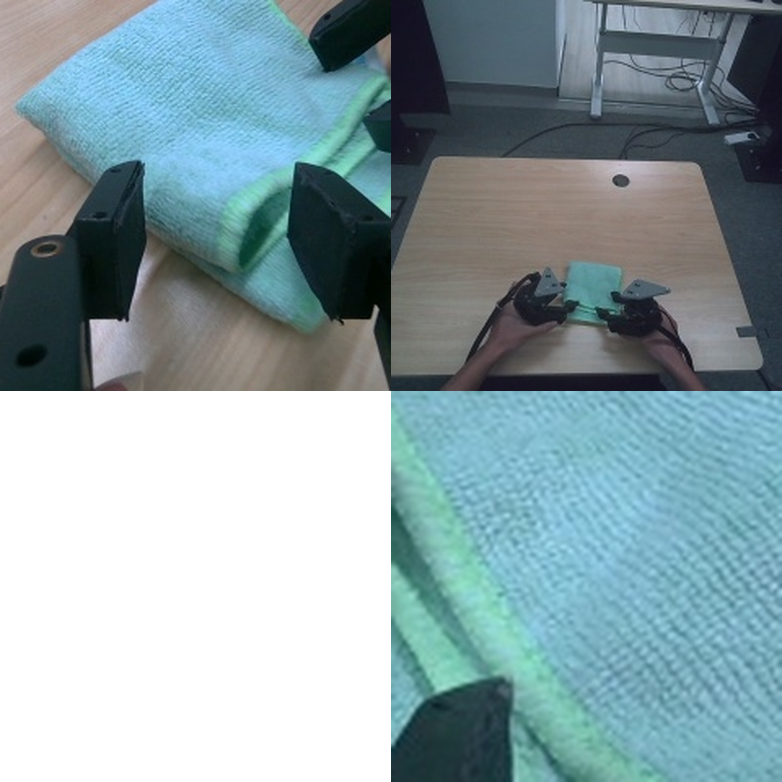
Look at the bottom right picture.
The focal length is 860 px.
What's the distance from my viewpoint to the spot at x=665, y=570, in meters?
0.113 m, roughly.
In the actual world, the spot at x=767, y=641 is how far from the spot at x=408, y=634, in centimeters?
Roughly 4.8 cm in a straight line.
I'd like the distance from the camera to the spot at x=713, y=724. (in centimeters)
That's 9.7 cm.
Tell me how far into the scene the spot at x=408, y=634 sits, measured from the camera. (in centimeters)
I'd estimate 11.8 cm.
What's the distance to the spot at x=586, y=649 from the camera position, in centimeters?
Depth: 10.6 cm.
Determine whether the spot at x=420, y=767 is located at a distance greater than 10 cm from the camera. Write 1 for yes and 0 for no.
0
